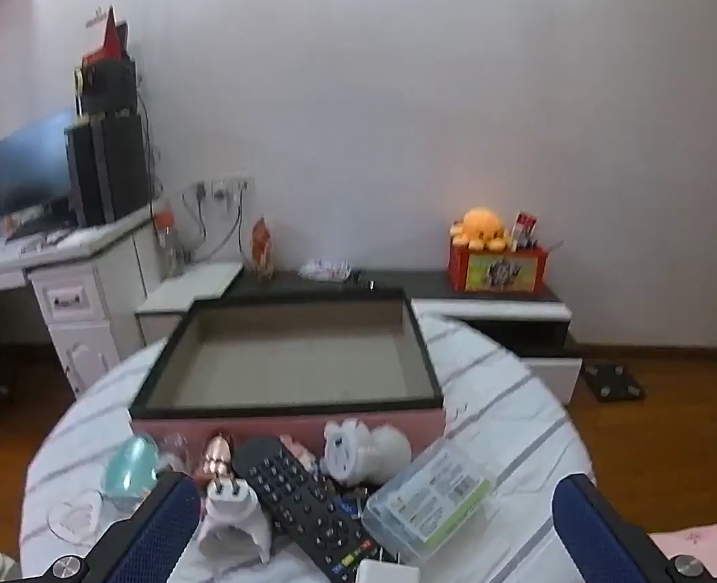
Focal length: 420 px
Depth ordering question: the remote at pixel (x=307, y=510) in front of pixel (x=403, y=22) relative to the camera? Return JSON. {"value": true}
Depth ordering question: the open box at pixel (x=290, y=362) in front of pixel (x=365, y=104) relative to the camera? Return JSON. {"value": true}
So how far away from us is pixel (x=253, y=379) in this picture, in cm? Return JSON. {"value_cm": 46.0}
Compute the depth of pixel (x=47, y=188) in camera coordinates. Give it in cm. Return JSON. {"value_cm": 137.0}
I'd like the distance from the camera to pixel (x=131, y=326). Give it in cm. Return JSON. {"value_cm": 129.7}
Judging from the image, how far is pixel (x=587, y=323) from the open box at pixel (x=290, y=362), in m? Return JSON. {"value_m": 1.655}
